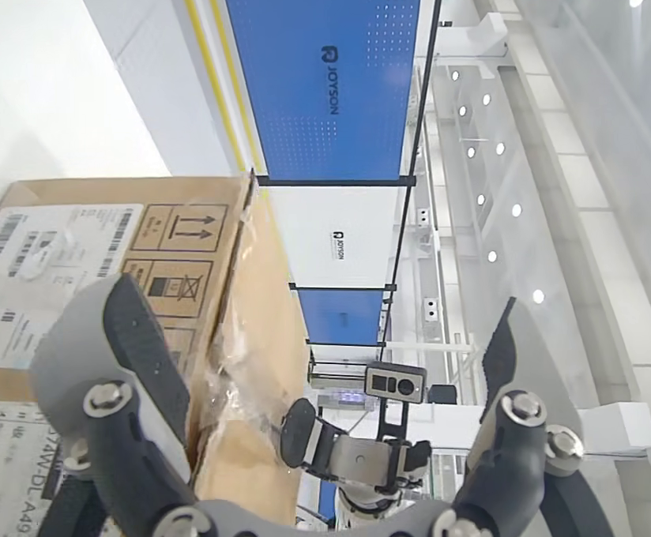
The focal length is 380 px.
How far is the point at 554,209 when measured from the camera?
17.851ft

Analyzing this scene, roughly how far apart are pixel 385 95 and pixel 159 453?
2.380m

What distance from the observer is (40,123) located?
0.855 feet

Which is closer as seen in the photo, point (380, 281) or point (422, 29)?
point (422, 29)

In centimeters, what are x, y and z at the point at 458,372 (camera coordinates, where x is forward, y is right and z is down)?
(628.3, 224.8, 175.5)

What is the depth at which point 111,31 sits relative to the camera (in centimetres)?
125.0

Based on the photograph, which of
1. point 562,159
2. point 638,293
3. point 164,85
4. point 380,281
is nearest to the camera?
point 164,85

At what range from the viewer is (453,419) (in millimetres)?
5719

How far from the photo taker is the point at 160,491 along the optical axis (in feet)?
0.212

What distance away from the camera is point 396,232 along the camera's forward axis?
3.064m

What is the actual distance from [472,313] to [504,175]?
2351mm

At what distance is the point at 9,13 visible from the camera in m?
0.232

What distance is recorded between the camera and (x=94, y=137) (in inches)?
12.47

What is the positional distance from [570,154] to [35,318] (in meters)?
6.267

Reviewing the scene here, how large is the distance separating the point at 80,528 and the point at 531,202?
21.812 feet

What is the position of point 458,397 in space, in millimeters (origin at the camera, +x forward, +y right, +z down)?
(6227, 2238, 2172)

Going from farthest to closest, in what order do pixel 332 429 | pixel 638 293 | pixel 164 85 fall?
pixel 638 293
pixel 164 85
pixel 332 429

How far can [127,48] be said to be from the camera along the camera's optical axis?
1340mm

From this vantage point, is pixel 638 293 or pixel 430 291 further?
pixel 430 291

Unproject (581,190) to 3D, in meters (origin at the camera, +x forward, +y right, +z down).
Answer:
(4.911, 3.360, -1.023)

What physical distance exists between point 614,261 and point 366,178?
374.4cm

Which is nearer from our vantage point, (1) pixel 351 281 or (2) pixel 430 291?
(1) pixel 351 281

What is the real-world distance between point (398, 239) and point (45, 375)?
3.118m
